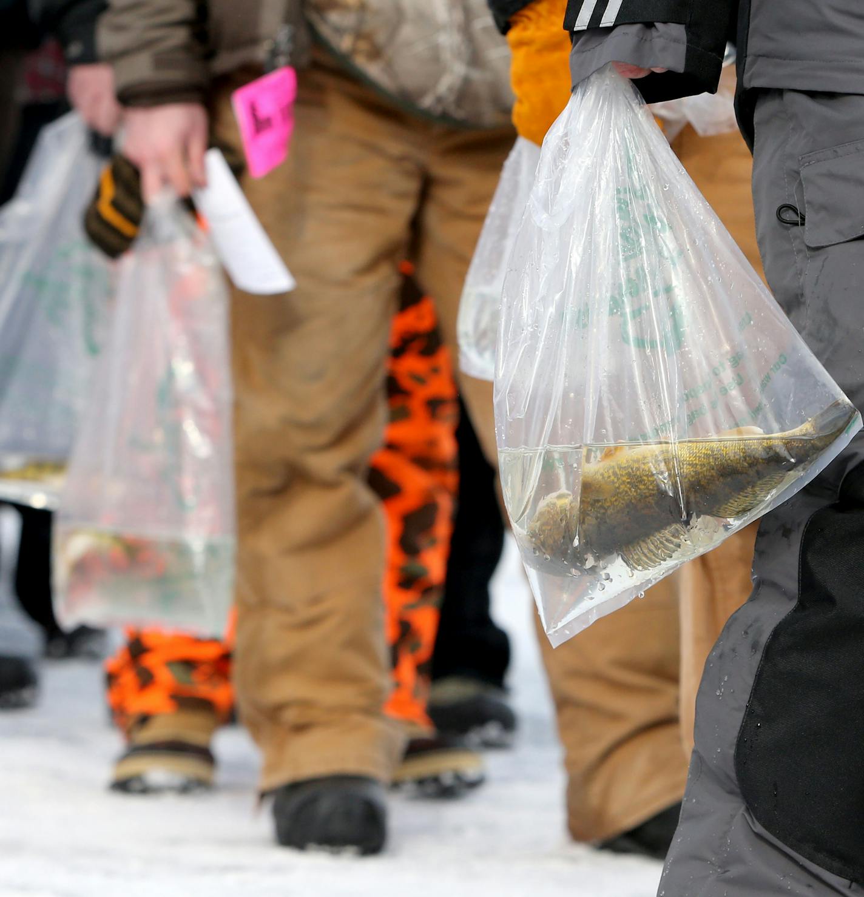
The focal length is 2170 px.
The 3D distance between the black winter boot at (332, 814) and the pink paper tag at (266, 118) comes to 0.8 meters.
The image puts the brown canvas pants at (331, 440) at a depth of 2.5 meters.
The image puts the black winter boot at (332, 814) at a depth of 2.4 meters.
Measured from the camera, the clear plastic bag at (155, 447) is 2.6 meters away.
